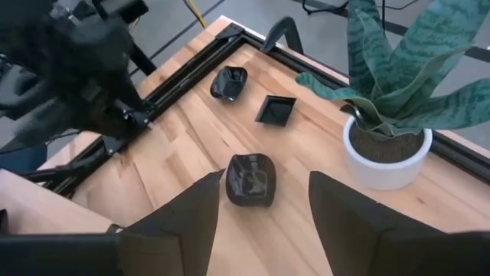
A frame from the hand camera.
How much is the width of the small square plate at (276, 108)? Round it.
6 cm.
What's the distance between the potted plant at (395, 76) and the small square plate at (276, 108)? Round it.
24 cm.
Camera-to-potted plant at (395, 76) range? Round it.
24 cm.
